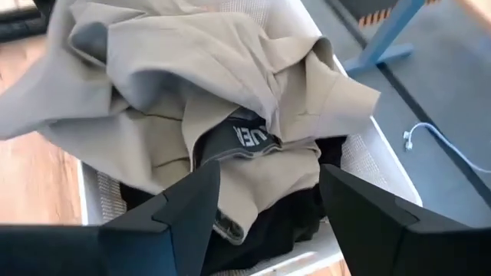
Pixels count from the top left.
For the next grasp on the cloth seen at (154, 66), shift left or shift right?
Left

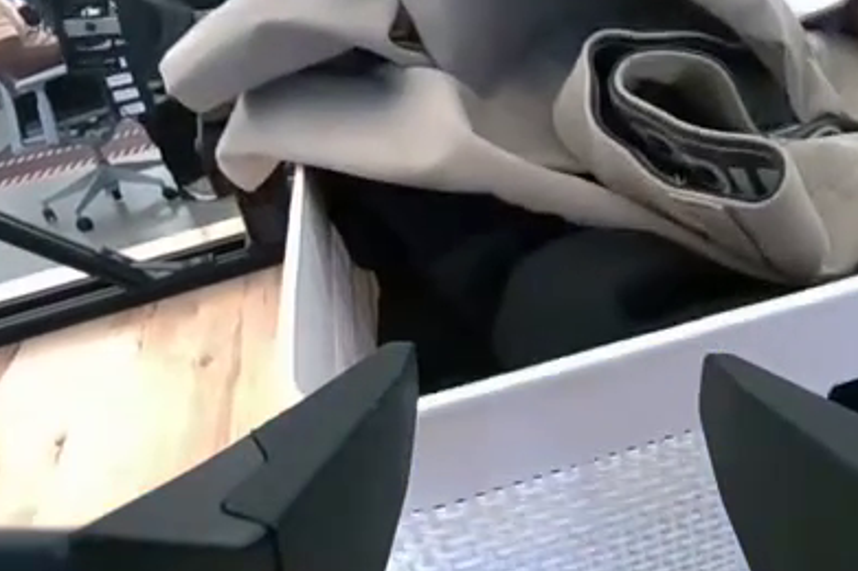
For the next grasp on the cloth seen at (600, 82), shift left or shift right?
Right

